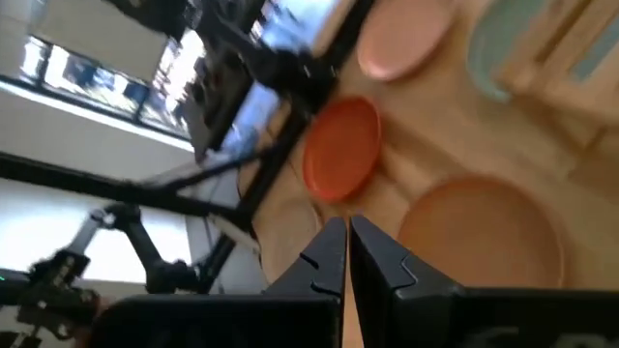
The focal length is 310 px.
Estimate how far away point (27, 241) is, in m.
2.247
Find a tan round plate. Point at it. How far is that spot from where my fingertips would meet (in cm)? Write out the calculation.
Where the fingertips would meet: pixel (345, 227), depth: about 10.9 cm
Tan round plate: pixel (478, 230), depth: about 36.6 cm
Ahead = object depth - fingertip depth = 36.6 - 10.9 = 25.7 cm
Right of the fingertips: about 18.1 cm
Down from the fingertips: about 4.7 cm
Distance = sqrt(ahead^2 + right^2 + down^2) = sqrt(25.7^2 + 18.1^2 + 4.7^2) = 31.8 cm
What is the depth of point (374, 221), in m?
0.491
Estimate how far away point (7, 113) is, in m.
2.597
